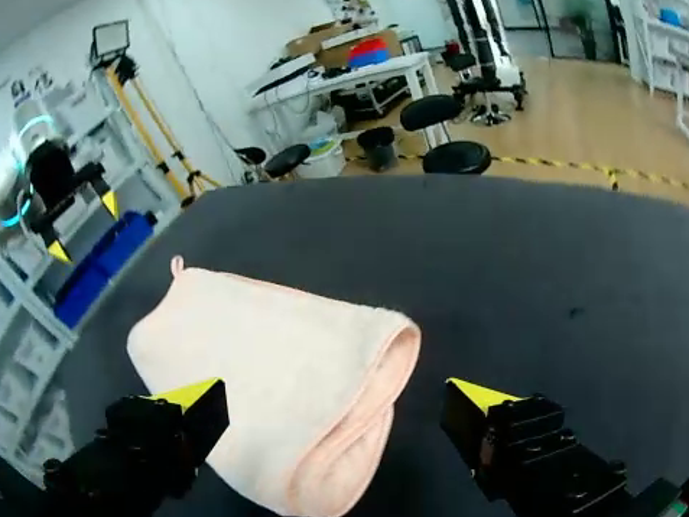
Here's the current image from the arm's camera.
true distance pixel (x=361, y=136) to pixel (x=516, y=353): 1947 mm
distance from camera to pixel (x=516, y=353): 199 mm
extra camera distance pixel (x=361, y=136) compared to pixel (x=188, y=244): 1306 mm
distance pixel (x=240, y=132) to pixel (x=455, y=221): 2331 mm
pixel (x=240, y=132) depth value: 2215 mm
